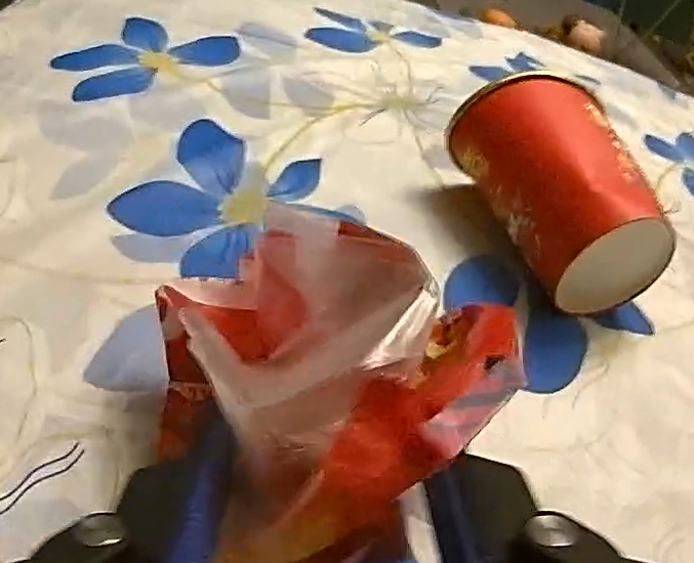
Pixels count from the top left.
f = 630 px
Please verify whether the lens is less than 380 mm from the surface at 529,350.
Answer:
Yes.
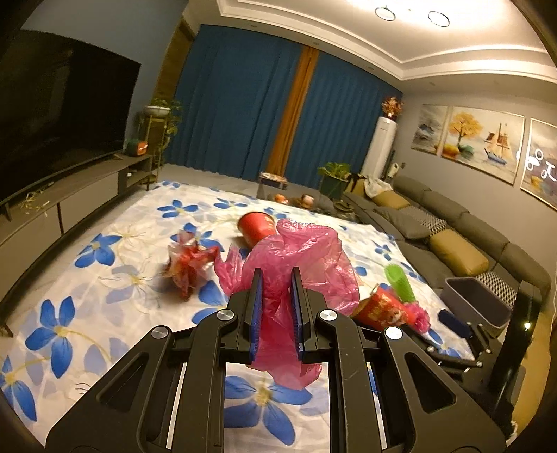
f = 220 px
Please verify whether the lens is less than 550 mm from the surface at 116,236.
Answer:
Yes.
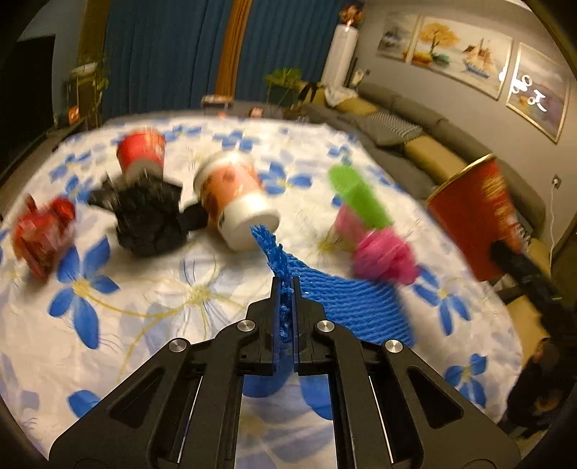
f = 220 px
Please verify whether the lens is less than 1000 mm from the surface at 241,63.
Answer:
No.
